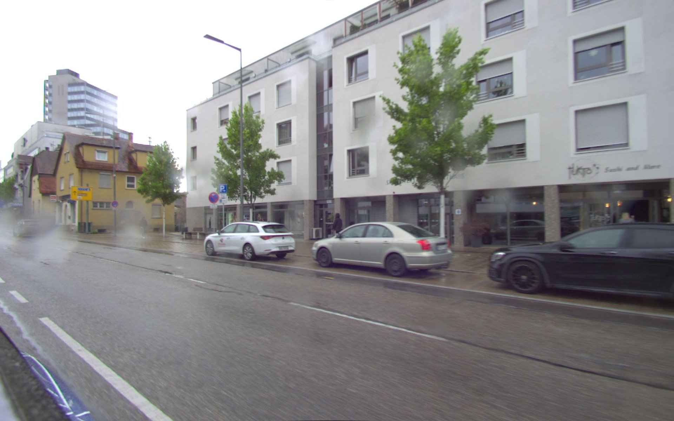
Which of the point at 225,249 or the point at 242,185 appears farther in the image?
the point at 242,185

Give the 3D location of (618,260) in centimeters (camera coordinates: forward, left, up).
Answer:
(627, -513, -88)

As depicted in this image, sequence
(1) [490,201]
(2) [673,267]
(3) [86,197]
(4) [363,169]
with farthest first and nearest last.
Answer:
(3) [86,197], (4) [363,169], (1) [490,201], (2) [673,267]

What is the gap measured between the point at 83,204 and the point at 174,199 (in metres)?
13.1

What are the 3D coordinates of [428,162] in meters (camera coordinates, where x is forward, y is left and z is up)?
(14.51, -3.98, 1.89)

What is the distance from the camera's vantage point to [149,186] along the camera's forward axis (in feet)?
100.0

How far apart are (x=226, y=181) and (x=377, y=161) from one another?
9293 millimetres

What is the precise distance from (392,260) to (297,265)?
3.63 m

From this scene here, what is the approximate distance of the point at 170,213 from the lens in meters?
43.8

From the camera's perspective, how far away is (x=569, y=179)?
592 inches

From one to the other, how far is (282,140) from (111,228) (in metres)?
24.4

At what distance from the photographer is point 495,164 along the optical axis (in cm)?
1697

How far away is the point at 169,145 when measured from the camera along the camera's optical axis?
31573 millimetres

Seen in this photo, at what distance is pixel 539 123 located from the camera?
1582 centimetres

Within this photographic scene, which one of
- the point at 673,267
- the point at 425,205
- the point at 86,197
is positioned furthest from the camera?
the point at 86,197

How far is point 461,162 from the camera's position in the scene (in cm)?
1432

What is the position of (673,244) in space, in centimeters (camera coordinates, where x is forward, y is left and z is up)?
(596, -581, -58)

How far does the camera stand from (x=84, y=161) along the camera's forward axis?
37496mm

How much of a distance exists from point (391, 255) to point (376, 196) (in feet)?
43.7

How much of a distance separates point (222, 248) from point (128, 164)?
34.1 meters

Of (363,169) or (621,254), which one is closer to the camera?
(621,254)

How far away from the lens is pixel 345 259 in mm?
10572

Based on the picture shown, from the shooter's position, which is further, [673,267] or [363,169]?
[363,169]
